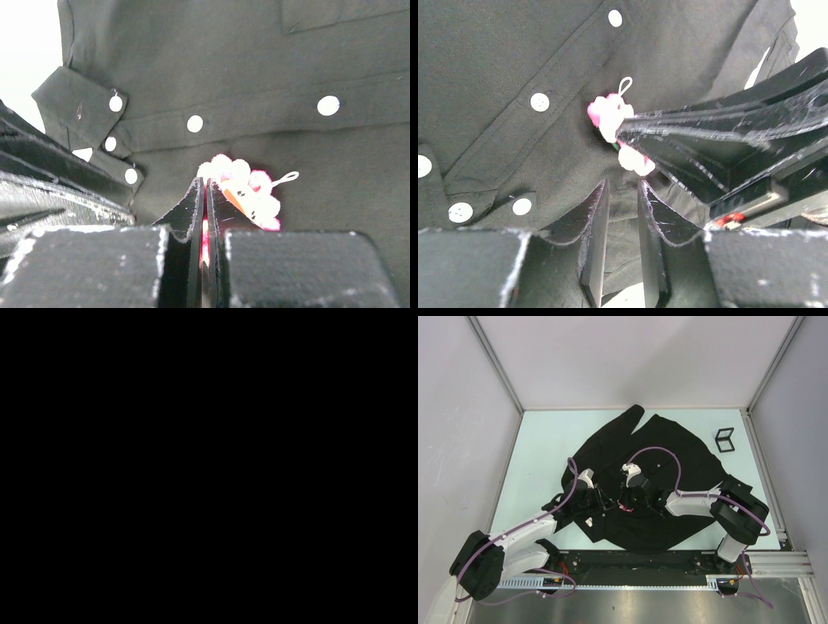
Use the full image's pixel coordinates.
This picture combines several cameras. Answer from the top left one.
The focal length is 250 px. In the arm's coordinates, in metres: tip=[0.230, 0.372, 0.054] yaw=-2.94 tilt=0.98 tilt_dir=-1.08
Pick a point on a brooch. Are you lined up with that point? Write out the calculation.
Brooch: pixel (250, 189)
Going straight down, the gripper lands at: (225, 180)
Gap right in the picture ≈ 0.021 m
Gap up in the picture ≈ -0.005 m
Picture right, in the arm's axes = (cos(yaw), sin(yaw)) = (cos(-2.94), sin(-2.94)) = (-0.980, -0.200)
Picture up, in the arm's axes = (-sin(yaw), cos(yaw)) = (0.200, -0.980)
Move = gap right · picture right + gap up · picture up = 0.021 · (-0.980, -0.200) + (-0.005) · (0.200, -0.980) = (-0.022, 0.001) m
Target = tip + move = (0.230, 0.372) + (-0.022, 0.001) = (0.208, 0.373) m
Length of the move = √((-0.022)² + 0.001²) = 0.022 m
Lined up (within 0.02 m)? 0.022 ≥ 0.02, so no
